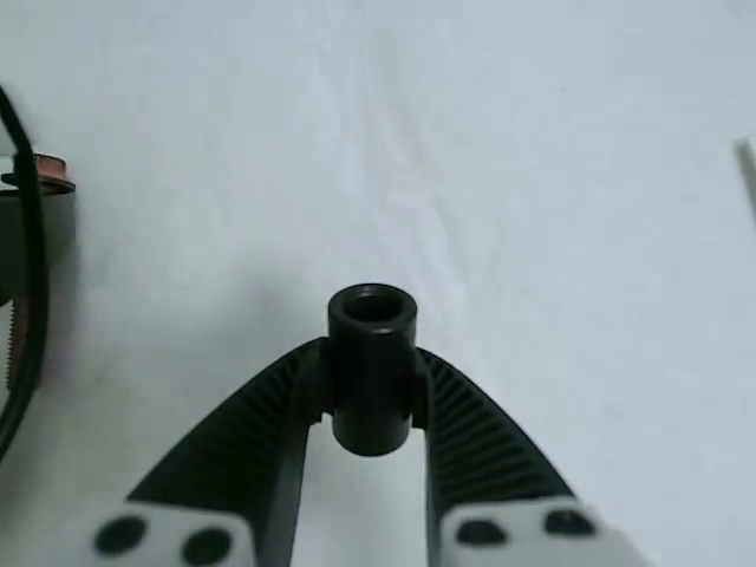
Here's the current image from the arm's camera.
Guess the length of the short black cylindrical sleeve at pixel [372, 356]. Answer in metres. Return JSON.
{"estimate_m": 0.042}

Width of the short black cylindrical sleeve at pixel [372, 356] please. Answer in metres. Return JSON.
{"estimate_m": 0.022}

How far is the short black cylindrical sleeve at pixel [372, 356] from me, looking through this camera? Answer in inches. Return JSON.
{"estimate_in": 4.5}

